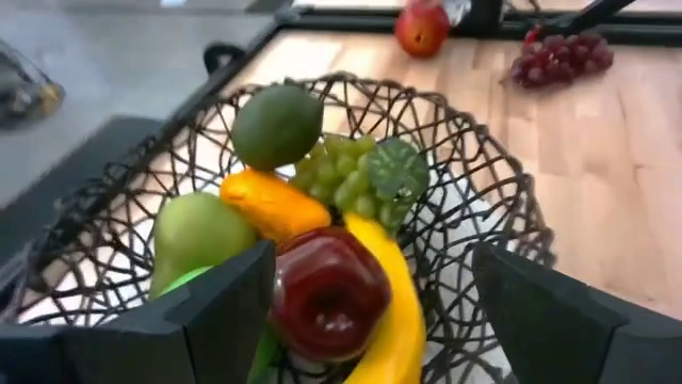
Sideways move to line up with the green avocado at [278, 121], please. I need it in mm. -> Estimate: 64 millimetres to the left.
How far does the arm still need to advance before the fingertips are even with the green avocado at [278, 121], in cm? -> Still 19 centimetres.
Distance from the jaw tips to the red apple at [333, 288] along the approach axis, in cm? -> About 6 centimetres along the axis.
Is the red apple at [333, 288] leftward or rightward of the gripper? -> Left!
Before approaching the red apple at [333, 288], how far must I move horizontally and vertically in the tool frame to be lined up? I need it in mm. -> The gripper should go 16 millimetres to the left and 52 millimetres down.
